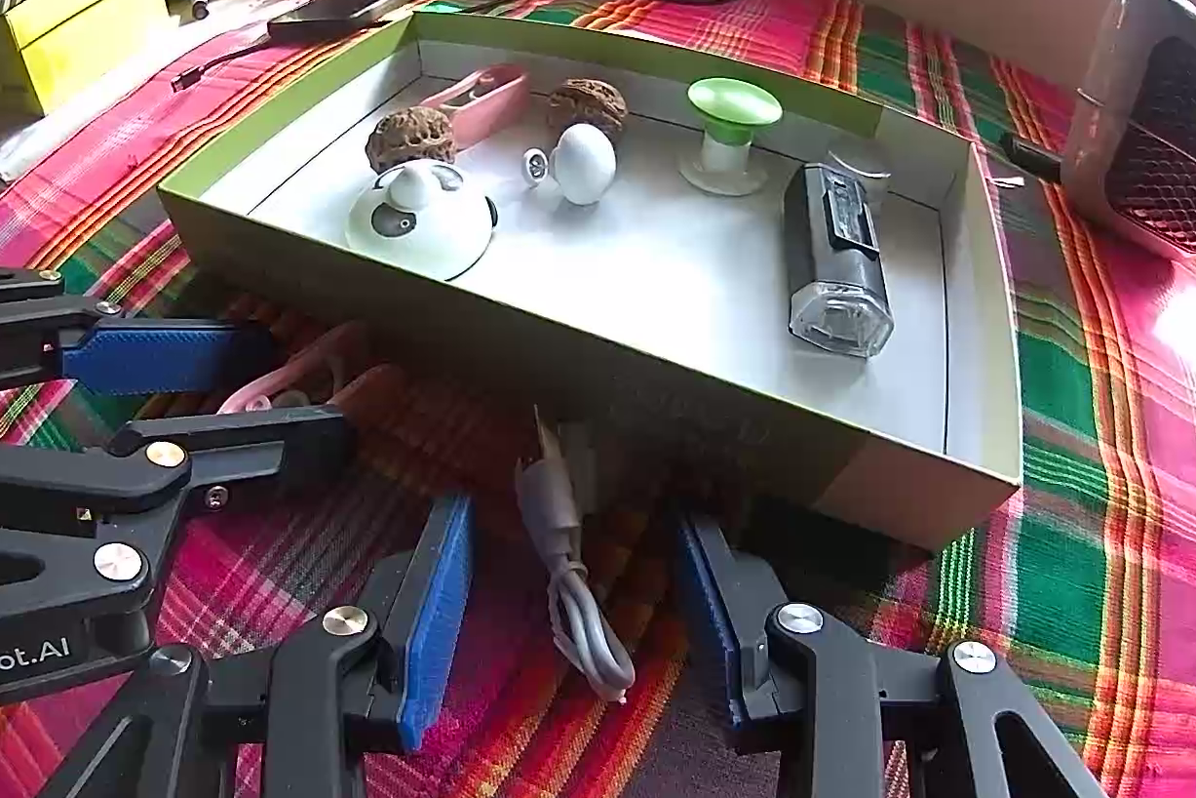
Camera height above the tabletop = 124mm.
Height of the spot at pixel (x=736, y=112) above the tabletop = 33mm.
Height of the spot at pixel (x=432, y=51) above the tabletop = 18mm.
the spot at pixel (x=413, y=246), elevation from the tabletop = 17mm.
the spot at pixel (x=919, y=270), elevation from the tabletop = 0mm.
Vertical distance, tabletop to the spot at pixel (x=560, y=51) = 26mm.
